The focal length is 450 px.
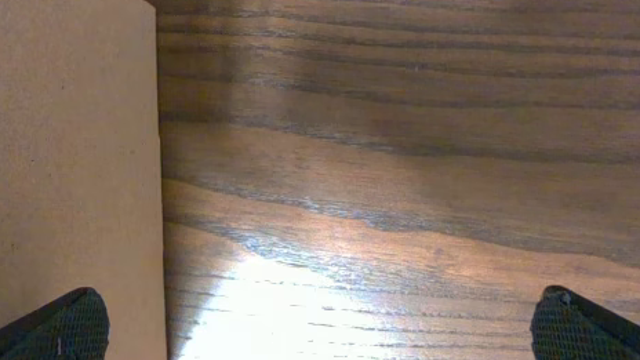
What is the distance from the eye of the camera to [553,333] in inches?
3.38

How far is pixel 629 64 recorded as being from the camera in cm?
14.4

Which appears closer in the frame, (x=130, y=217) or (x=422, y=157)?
(x=130, y=217)

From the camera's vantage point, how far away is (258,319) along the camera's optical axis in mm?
160

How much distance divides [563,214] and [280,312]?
0.332ft

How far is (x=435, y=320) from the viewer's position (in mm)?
155

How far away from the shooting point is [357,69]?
151 mm

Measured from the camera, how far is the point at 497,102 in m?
0.148

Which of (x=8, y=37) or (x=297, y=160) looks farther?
(x=297, y=160)

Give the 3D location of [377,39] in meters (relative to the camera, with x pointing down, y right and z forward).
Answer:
(-0.048, 0.019, 0.149)

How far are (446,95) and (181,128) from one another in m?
0.092

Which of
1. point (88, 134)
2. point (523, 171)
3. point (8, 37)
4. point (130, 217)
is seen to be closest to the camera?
point (8, 37)

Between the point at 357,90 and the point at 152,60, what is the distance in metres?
0.072

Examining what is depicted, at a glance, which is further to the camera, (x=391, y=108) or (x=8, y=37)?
(x=391, y=108)

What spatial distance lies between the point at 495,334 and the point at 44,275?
13.6 centimetres

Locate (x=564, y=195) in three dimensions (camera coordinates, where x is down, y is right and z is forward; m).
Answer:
(0.005, 0.081, 0.149)

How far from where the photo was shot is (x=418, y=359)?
6.17 inches

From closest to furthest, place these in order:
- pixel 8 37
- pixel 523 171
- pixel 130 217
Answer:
pixel 8 37 → pixel 130 217 → pixel 523 171

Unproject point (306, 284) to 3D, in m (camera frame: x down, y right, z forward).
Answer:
(0.036, -0.005, 0.158)

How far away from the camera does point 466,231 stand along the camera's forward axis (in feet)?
0.499

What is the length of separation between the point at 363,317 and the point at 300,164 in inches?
2.26

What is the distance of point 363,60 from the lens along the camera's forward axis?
150mm

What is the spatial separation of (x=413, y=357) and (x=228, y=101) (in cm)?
10.9
